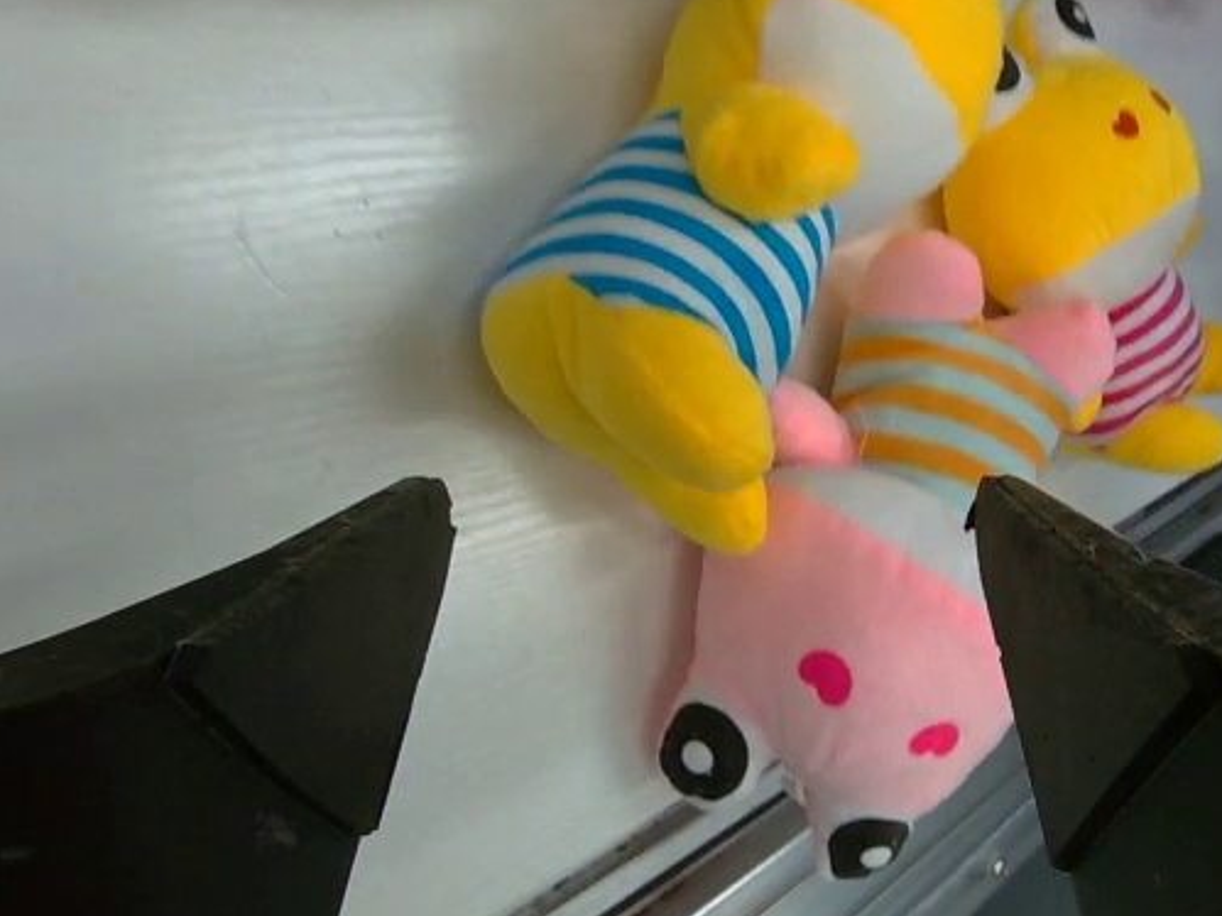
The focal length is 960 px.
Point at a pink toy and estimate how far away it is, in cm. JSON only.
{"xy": [848, 667], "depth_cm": 26.3}
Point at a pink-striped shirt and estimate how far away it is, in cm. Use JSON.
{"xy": [1159, 331], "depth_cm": 38.4}
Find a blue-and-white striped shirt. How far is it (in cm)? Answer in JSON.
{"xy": [635, 233], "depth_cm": 21.9}
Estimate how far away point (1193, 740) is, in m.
0.078
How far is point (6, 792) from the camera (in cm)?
6.1
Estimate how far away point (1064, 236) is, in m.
0.347
